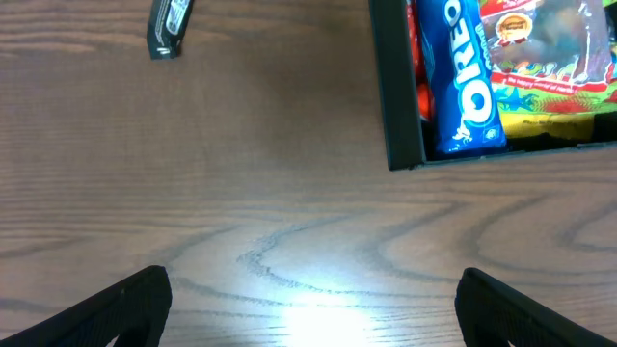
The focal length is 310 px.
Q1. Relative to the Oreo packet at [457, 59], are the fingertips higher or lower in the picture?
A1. Lower

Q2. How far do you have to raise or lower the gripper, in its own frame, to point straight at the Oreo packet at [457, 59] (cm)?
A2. Up 4.9 centimeters

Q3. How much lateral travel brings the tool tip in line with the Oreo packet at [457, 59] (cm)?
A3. Right 10.1 centimeters

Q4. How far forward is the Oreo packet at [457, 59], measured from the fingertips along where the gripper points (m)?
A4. Approximately 0.156 meters

